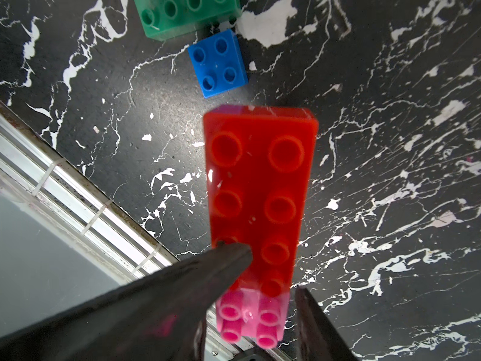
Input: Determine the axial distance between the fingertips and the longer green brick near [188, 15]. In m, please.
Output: 0.095 m
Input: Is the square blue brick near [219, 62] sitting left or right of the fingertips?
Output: Left
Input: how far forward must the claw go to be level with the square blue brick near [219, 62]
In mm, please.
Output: 94 mm
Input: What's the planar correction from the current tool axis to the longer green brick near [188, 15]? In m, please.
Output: Left: 0.042 m, up: 0.119 m
